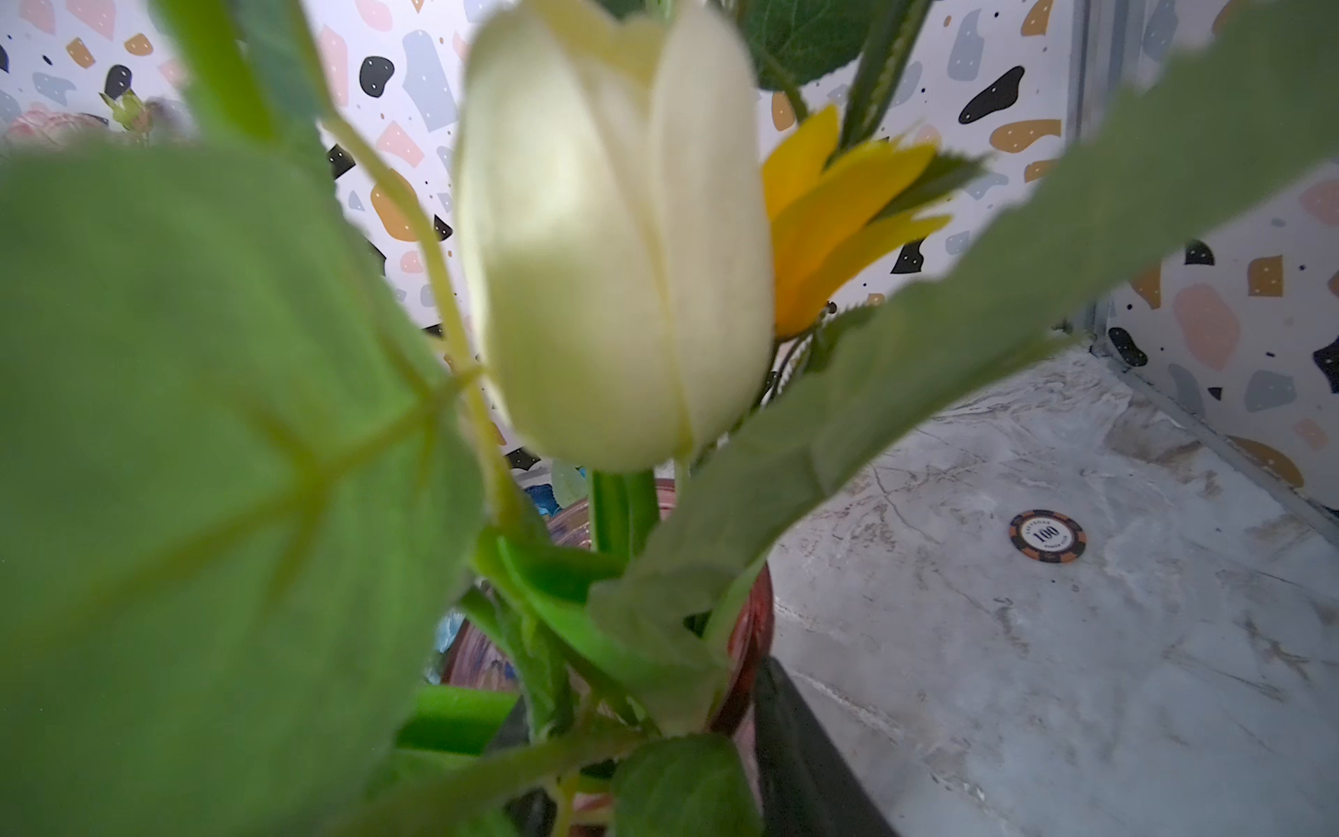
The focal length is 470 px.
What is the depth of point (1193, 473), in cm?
30.5
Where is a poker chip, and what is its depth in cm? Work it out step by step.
Location: (1048, 536)
Edges: (1047, 510), (1047, 562)
Apparent size = 562 - 510 = 52 px
Actual size ≈ 3.6 cm
Depth = focal length · actual size / apparent size = 470 · 3.6 / 52 = 32.5 cm
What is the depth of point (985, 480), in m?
0.360
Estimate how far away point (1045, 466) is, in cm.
34.9
